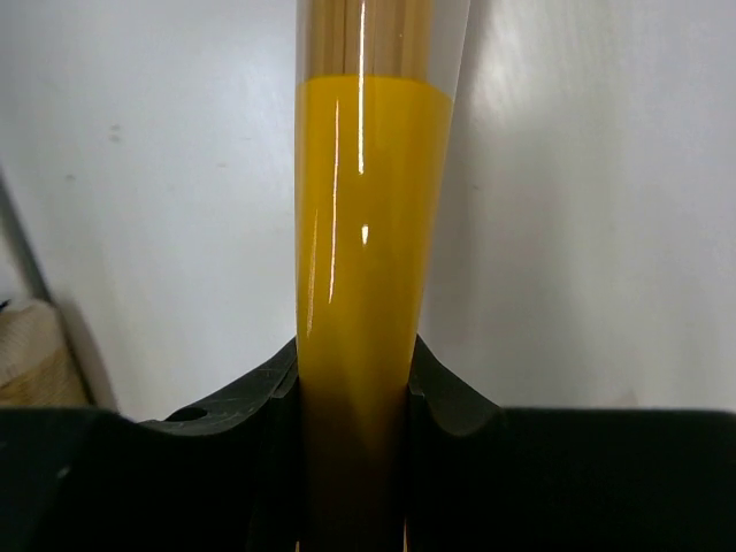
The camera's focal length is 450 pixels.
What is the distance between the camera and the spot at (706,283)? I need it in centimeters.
The camera is 19.0 cm from the spot at (706,283).
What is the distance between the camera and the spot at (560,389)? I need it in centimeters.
Depth: 21.7 cm.
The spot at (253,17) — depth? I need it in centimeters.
20.1 cm from the camera.
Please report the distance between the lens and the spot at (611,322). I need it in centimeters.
The camera is 20.3 cm from the spot at (611,322).
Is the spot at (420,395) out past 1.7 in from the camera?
yes
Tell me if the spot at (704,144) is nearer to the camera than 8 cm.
no
